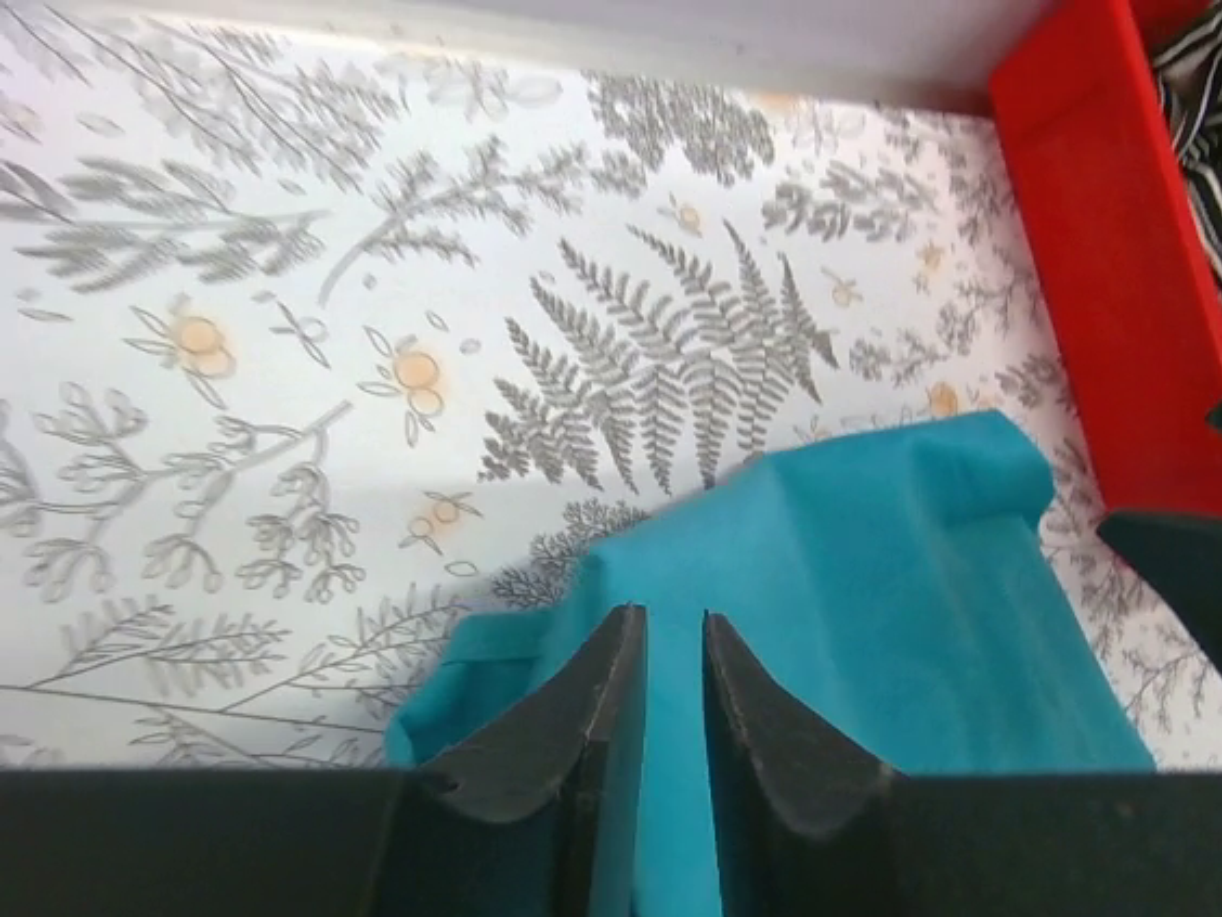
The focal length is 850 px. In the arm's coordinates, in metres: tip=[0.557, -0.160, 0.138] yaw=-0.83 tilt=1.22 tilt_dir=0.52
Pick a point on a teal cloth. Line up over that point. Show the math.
Teal cloth: at (874, 562)
Going straight down, the gripper lands at: (483, 683)
Gap right in the image: about 0.134 m
Gap up in the image: about 0.049 m
Image right, in the arm's axes = (cos(yaw), sin(yaw)) = (cos(-0.83), sin(-0.83)) = (0.675, -0.738)
Image up, in the arm's axes = (-sin(yaw), cos(yaw)) = (0.738, 0.675)
Move = gap right * image right + gap up * image up = 0.134 * (0.675, -0.738) + 0.049 * (0.738, 0.675) = (0.127, -0.066) m
New position = tip + move = (0.557, -0.160) + (0.127, -0.066) = (0.684, -0.226) m
Distance to move = sqrt(0.127^2 + (-0.066)^2) = 0.143 m
Lined up before the move (within 0.02 m)? 0.143 >= 0.02, so no
